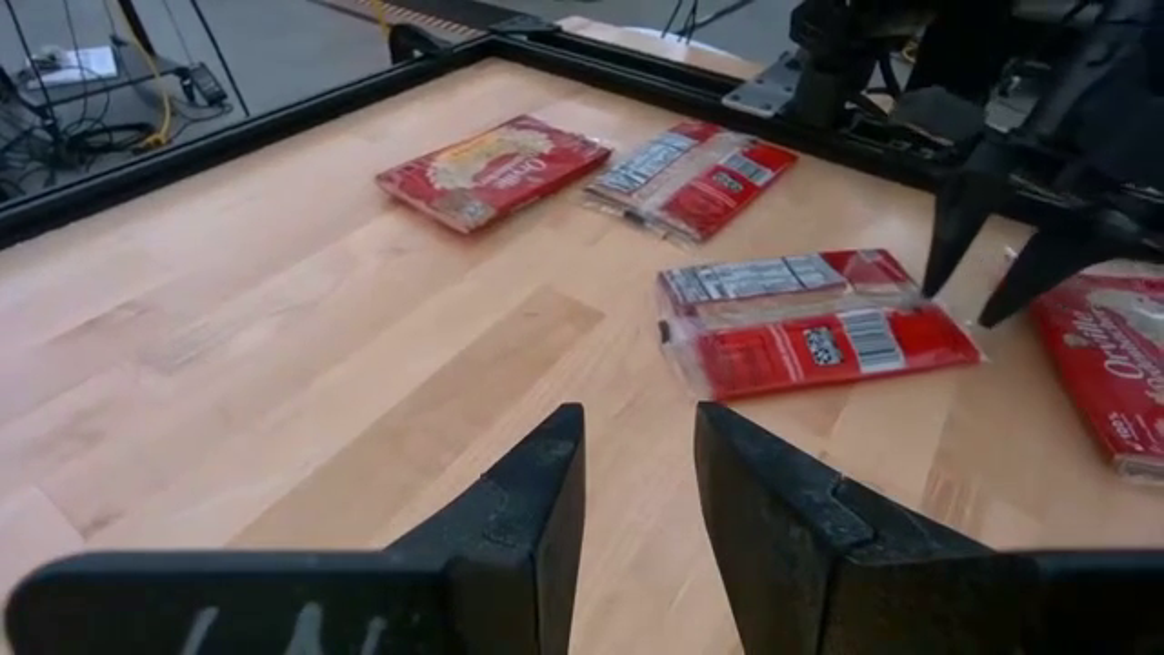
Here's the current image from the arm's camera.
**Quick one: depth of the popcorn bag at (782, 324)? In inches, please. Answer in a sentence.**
It's 13.2 in away.

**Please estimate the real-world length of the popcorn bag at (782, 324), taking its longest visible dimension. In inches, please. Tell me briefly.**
6.4 in, roughly.

